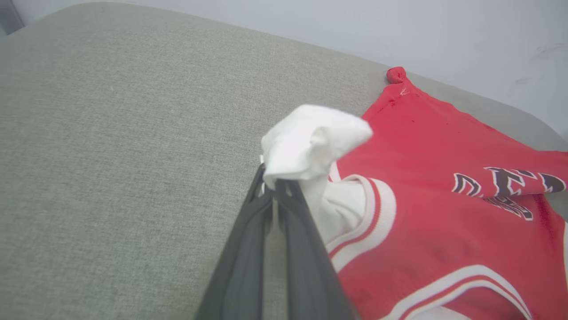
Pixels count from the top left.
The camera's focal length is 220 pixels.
In this image, the depth of the spot at pixel <76, 150> is roughly 17.3 cm.
The spot at pixel <187, 239> appears at a camera distance of 15.4 cm.
Looking at the spot at pixel <414, 53> and the spot at pixel <81, 230>, what sits nearer the lens is the spot at pixel <81, 230>.
